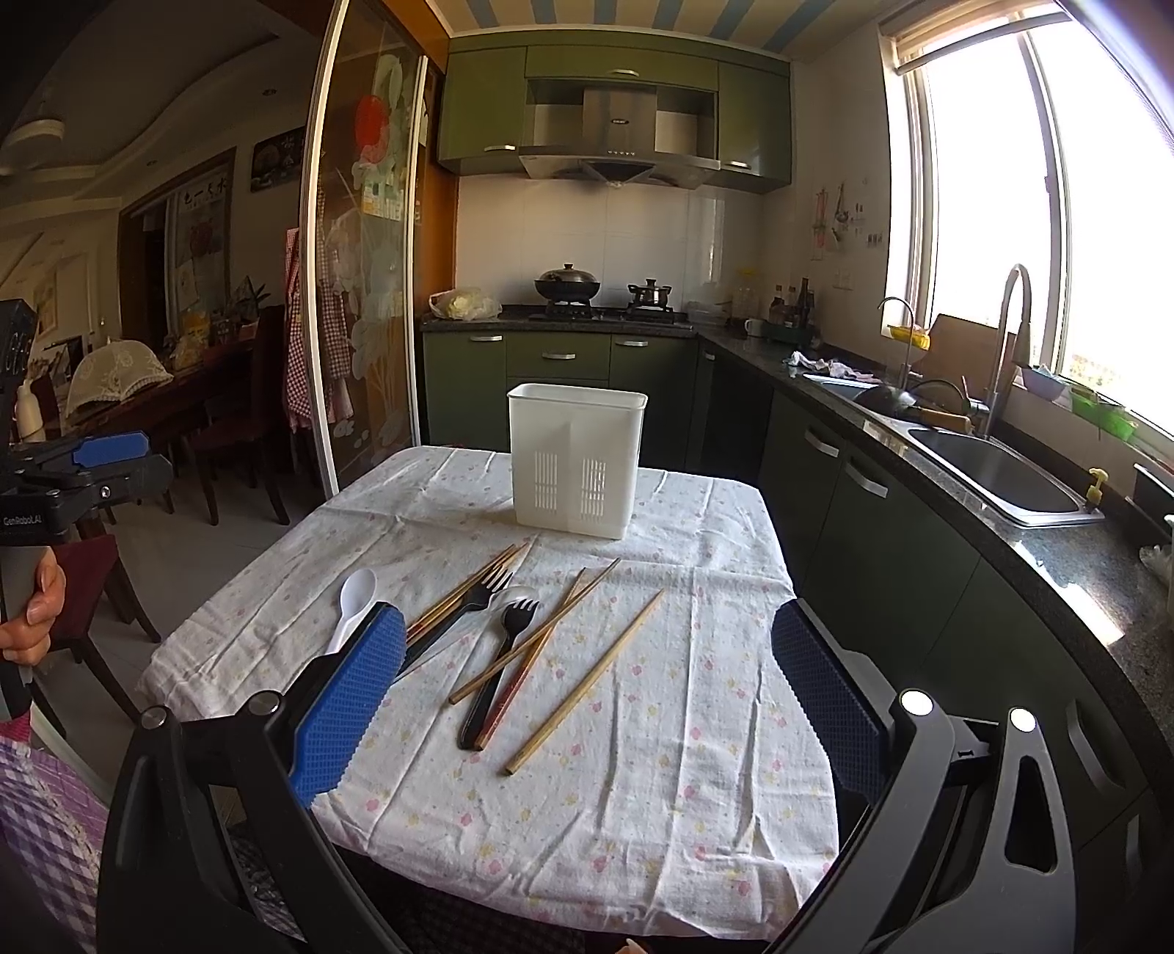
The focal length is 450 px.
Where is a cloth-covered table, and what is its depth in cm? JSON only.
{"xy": [660, 807], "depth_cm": 22.8}
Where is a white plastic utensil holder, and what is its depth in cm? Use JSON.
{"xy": [577, 458], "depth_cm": 47.6}
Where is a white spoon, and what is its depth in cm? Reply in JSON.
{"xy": [354, 602], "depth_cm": 38.2}
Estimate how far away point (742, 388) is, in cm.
137.3
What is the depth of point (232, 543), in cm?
155.1
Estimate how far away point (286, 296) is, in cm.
125.9
